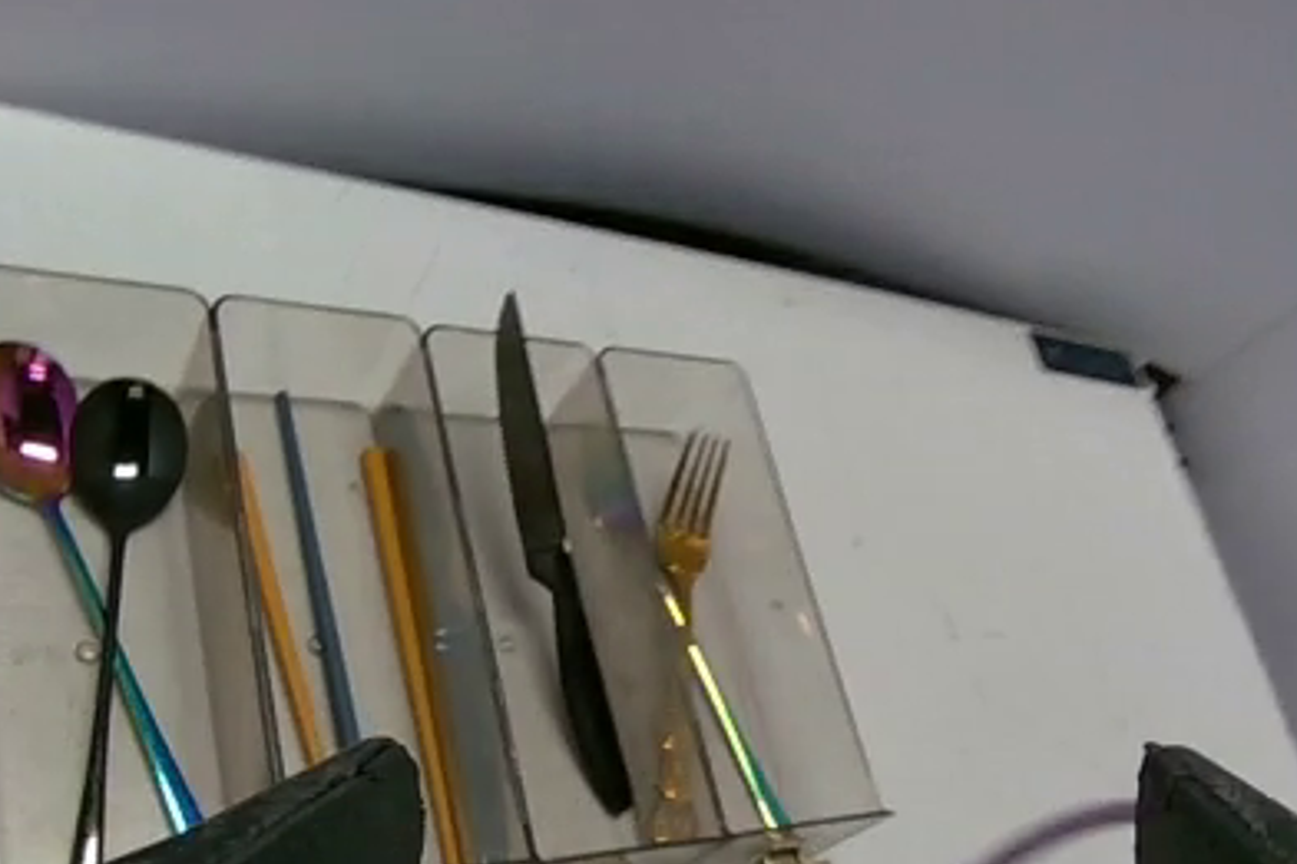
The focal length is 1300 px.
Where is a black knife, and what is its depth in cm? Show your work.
Pixel: (531, 478)
Endpoints: (497, 329), (610, 812)
Span in pixels = sqrt((610 - 497)^2 + (812 - 329)^2) = 496 px
True span: about 20.3 cm
Distance = focal length * true span / span in pixels = 1300 * 20.3 / 496 = 53.2 cm
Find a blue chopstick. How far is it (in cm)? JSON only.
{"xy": [289, 432], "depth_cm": 52.3}
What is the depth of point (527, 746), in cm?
52.5
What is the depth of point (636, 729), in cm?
55.2
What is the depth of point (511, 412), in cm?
53.2
